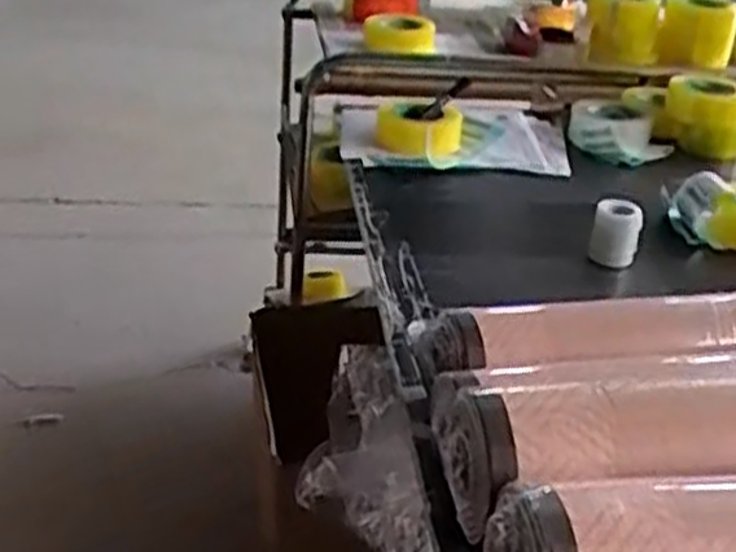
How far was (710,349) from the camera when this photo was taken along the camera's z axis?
2.735 feet

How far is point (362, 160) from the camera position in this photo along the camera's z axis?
54.96 inches

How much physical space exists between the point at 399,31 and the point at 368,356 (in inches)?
32.54

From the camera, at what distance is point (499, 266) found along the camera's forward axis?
1.143m

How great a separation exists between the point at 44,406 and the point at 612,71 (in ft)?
4.623

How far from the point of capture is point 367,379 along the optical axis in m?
1.217

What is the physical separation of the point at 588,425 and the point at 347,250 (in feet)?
5.125

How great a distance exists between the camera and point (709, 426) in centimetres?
59.4

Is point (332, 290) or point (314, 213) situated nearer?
point (314, 213)

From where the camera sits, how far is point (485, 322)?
2.751 feet

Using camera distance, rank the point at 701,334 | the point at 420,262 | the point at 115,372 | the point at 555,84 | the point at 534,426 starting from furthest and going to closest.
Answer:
the point at 115,372 → the point at 555,84 → the point at 420,262 → the point at 701,334 → the point at 534,426

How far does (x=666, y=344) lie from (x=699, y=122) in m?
0.728

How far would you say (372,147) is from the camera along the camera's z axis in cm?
142.2

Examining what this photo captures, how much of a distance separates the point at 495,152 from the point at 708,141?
32.9cm

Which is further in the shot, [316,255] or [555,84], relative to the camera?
[316,255]

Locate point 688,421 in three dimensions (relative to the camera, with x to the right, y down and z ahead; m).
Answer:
(0.197, 0.090, 0.593)

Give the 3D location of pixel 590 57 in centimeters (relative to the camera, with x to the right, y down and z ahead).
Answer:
(40.5, -39.8, 176.5)

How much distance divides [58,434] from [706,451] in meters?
1.844

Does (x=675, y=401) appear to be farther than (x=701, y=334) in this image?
No

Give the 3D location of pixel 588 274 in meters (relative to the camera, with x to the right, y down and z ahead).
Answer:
(0.265, -0.002, 1.159)

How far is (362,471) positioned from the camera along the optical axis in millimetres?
1204

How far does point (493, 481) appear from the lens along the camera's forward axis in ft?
1.865

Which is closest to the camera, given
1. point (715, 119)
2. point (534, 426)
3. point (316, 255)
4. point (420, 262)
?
point (534, 426)
